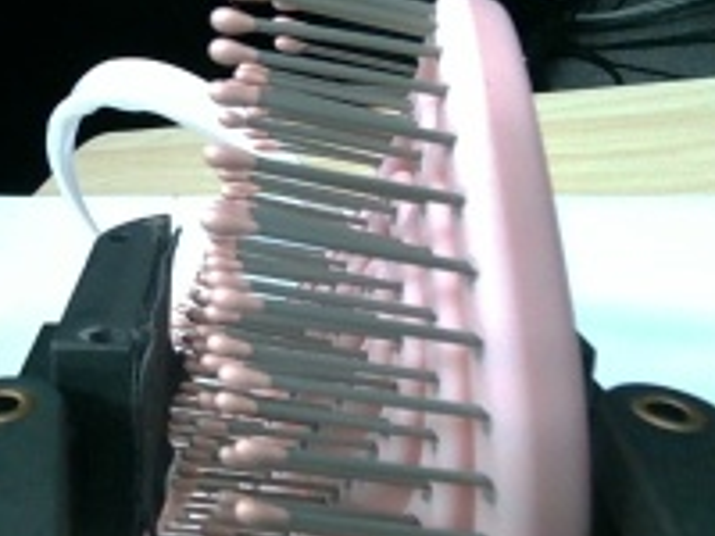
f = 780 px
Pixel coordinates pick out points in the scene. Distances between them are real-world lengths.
Operator: How much distance lies between pixel (55,66) and pixel (98,44), point to point?
Robot: 8.8 cm
Operator: farther from camera: pixel (87,402) or pixel (55,66)?
Robot: pixel (55,66)
Operator: Need depth of pixel (698,180) from the camera.
Robot: 30.3 cm
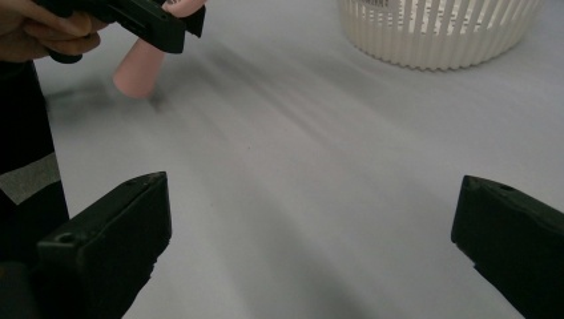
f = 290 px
Operator: How much distance lies between pixel (331,176) and pixel (293,190), point to point?
Robot: 2.5 cm
Operator: farther from camera: pixel (172,158) or pixel (293,190)?
Robot: pixel (172,158)
Operator: Need depth of pixel (331,176) from the camera.
Robot: 17.9 cm
